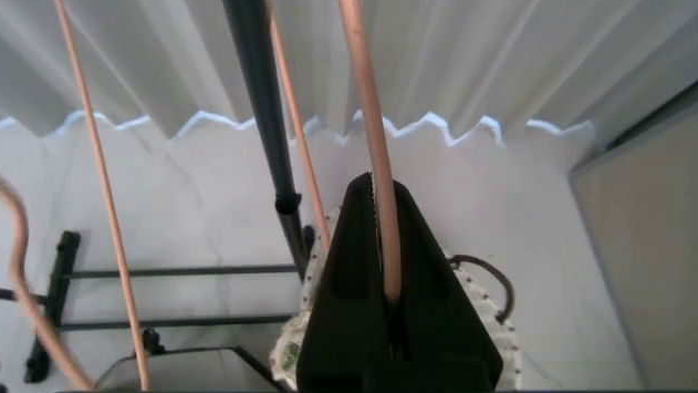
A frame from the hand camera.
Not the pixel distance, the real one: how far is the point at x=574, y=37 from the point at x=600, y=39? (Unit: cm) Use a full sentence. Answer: The actual distance between the point at x=574, y=37 and the point at x=600, y=39 is close to 7.1 centimetres.
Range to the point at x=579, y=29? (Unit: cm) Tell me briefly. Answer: The scene depth at the point at x=579, y=29 is 88.3 centimetres.
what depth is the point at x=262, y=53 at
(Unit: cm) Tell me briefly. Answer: The depth of the point at x=262, y=53 is 18.4 centimetres.
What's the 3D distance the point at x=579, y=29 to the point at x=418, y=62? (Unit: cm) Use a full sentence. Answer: From the point at x=579, y=29 to the point at x=418, y=62 it is 39.8 centimetres.
